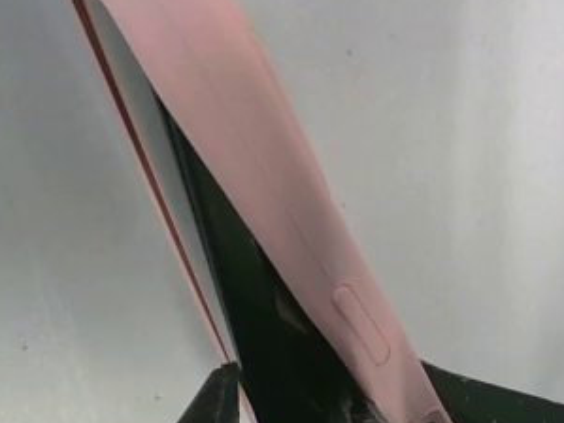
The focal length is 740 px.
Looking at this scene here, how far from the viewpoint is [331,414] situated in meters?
0.114

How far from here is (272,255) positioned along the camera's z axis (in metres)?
0.100

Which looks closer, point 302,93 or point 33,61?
point 33,61

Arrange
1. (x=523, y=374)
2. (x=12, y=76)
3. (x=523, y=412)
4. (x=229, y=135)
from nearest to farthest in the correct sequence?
(x=229, y=135)
(x=523, y=412)
(x=12, y=76)
(x=523, y=374)

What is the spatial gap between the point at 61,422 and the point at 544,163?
0.574 feet

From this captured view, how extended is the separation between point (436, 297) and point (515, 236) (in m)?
0.036

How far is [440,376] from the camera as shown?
14.8cm

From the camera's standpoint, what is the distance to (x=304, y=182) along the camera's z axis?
0.100 meters

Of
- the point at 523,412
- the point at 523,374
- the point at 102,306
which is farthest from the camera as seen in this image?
the point at 523,374

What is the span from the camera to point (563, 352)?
294 mm

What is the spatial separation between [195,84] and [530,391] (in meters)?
0.245

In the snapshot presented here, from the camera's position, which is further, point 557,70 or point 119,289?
point 557,70

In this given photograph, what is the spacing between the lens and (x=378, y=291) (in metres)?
0.110

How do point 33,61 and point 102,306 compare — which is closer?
point 33,61

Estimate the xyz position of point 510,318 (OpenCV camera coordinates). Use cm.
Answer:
(8.5, 3.9, 27.0)

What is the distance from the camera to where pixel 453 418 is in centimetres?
13.8

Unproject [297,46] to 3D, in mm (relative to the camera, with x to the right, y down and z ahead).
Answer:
(4, -42, 191)

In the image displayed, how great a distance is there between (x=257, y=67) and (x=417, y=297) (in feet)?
0.520

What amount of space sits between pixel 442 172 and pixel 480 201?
22 millimetres

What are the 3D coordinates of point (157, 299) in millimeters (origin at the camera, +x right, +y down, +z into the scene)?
(-34, 23, 195)

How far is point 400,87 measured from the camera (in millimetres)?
211

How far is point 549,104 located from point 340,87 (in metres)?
0.082

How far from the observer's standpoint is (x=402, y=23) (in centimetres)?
20.4
